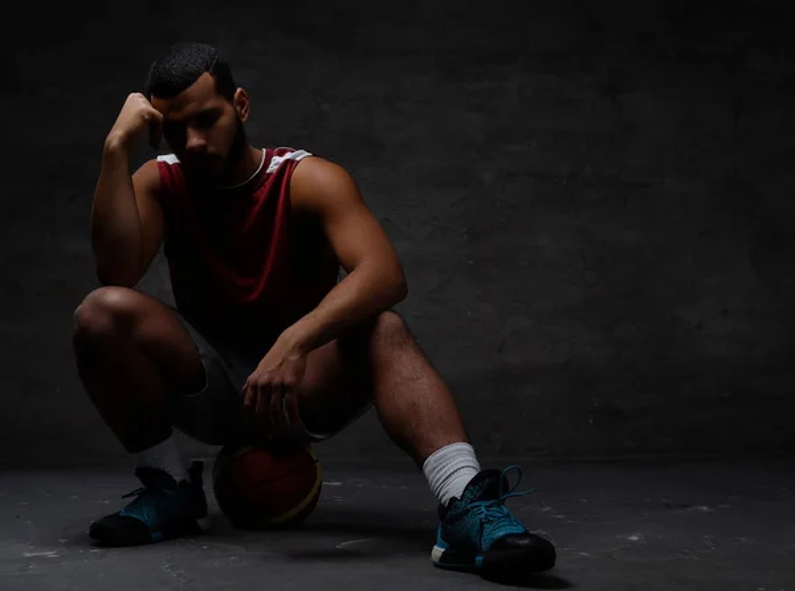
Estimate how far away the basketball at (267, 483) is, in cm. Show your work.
Edges: (213, 488), (321, 488)
Actual size ~ 24.6 cm
Size in pixels = 321 - 213 = 108 px
Focal length ~ 1310 px
Distance = focal length * actual size / size in pixels = 1310 * 24.6 / 108 = 298.4 cm
